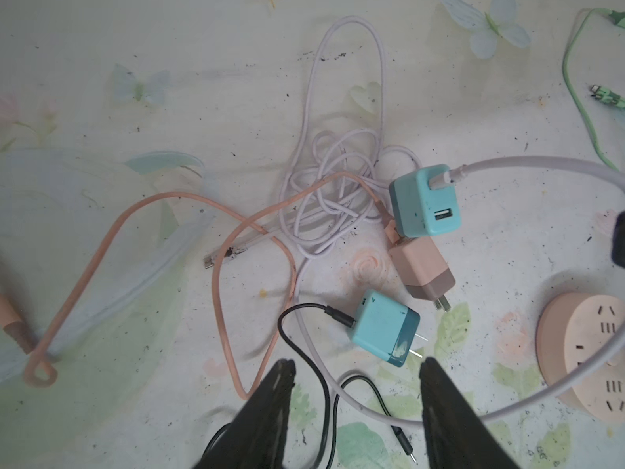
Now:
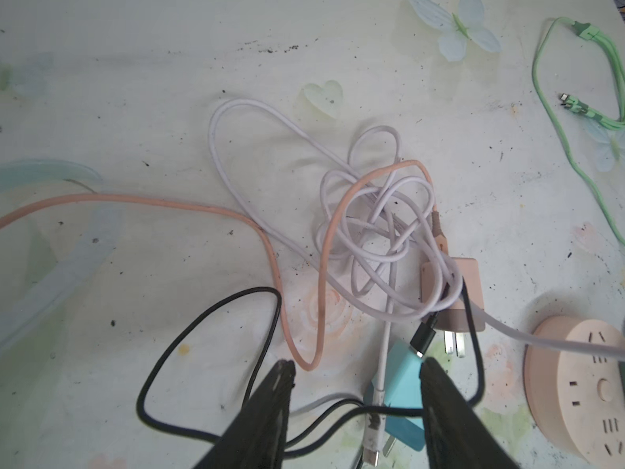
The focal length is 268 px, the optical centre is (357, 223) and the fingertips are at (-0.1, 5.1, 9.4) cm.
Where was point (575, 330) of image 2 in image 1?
[585, 302]
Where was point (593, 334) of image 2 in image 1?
[603, 308]
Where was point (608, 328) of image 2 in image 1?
[619, 303]
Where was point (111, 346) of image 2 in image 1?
[215, 286]
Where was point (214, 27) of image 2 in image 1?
[279, 41]
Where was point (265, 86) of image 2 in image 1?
[319, 89]
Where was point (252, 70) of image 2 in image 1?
[309, 76]
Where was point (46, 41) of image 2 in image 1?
[163, 60]
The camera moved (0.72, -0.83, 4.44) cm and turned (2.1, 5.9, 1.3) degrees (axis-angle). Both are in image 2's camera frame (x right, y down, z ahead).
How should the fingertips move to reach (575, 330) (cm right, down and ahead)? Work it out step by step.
Same point in image 1: (585, 302)
Lens distortion: small
Corrected for the turn = (585, 302) rotated by (-2.1, -5.9, -1.3) degrees = (545, 302)
Shift in x = 545 - 575 = -30 px
Pixels from centre = 545 - 357 = 188 px
Depth = (focal length × move right - pixels from centre × move ahead) / shift = (268 × 0.72 - 188 × 4.44) / (-30) = (192.96 - 834.72) / (-30) = -641.76 / (-30) = 21.4 cm
Right of the camera ≈ 17.5 cm
Down from the camera ≈ 8.0 cm
Offset = (right, down, depth) - fingertips = (17.5, 8.0, 21.4) - (-0.1, 5.1, 9.4) = (17.6, 2.9, 12.0) cm
If I closed now, would that point be between the fingertips? no
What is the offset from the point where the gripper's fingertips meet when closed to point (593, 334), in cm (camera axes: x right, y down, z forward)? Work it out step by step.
Same point in image 1: (603, 308)
Lens distortion: small
Corrected for the turn = (603, 308) rotated by (-2.1, -5.9, -1.3) degrees = (561, 306)
Shift in x = 561 - 593 = -32 px
Pixels from centre = 561 - 357 = 204 px
Depth = (focal length × move right - pixels from centre × move ahead) / shift = (268 × 0.72 - 204 × 4.44) / (-32) = (192.96 - 905.76) / (-32) = -712.8 / (-32) = 22.3 cm
Right of the camera ≈ 19.8 cm
Down from the camera ≈ 8.7 cm
Offset = (right, down, depth) - fingertips = (19.8, 8.7, 22.3) - (-0.1, 5.1, 9.4) = (19.9, 3.6, 12.9) cm
If I closed now, would that point be between the fingertips? no
